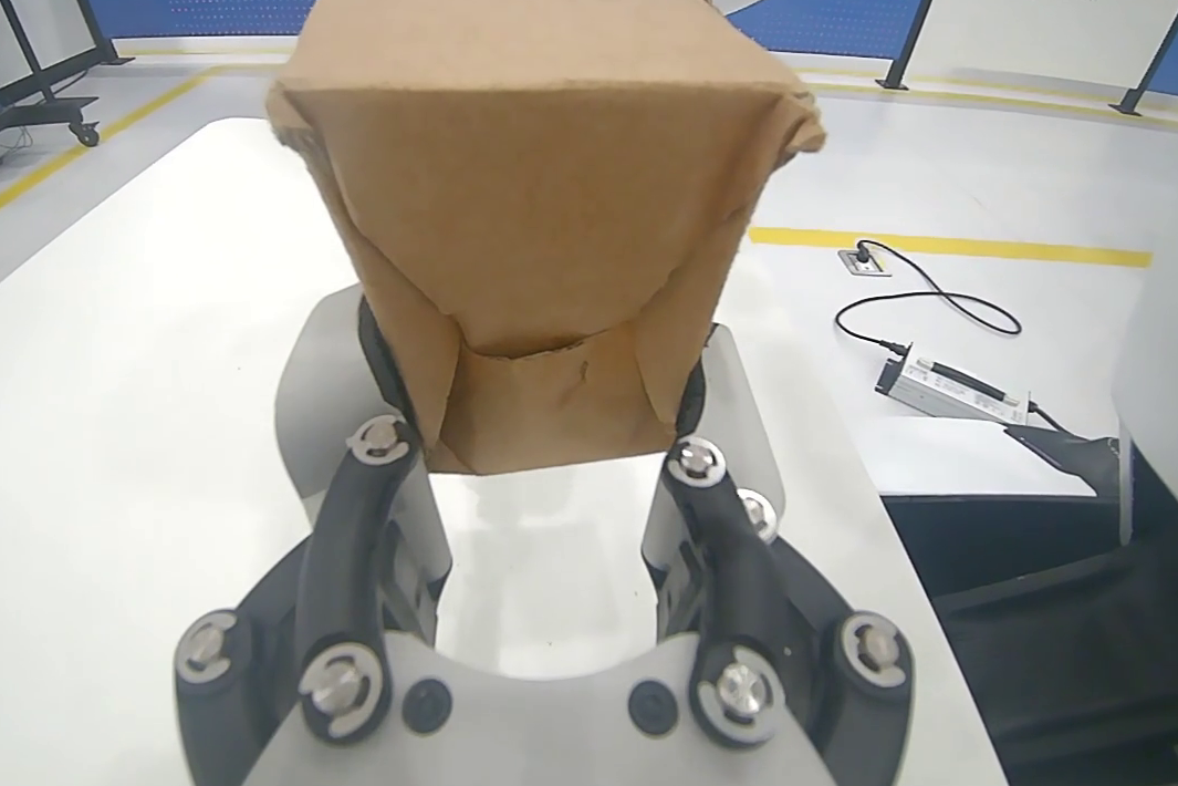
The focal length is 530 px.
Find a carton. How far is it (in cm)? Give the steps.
Pixel: (537, 163)
Opposite edges: (275, 80), (715, 307)
Apparent size = √((715 − 275)² + (307 − 80)²) = 495 px
Physical size ≈ 7.2 cm
Distance = focal length × physical size / apparent size = 530 × 7.2 / 495 = 7.7 cm
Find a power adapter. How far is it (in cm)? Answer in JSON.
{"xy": [948, 389], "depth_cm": 107.4}
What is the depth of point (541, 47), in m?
0.07
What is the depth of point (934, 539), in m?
0.57
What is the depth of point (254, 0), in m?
2.67
